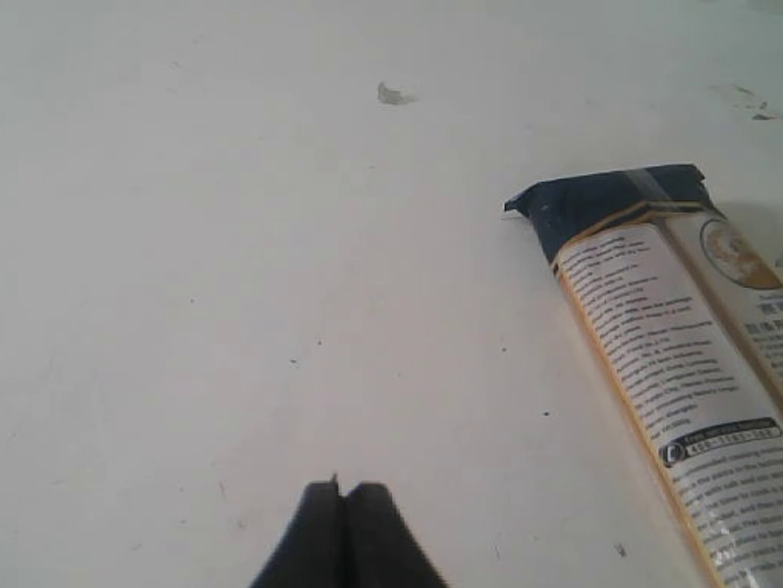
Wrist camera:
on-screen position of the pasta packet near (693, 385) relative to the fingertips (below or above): above
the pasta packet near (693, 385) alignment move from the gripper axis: 12.4 centimeters right, then 3.9 centimeters down
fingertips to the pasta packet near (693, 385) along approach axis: 14.5 centimeters
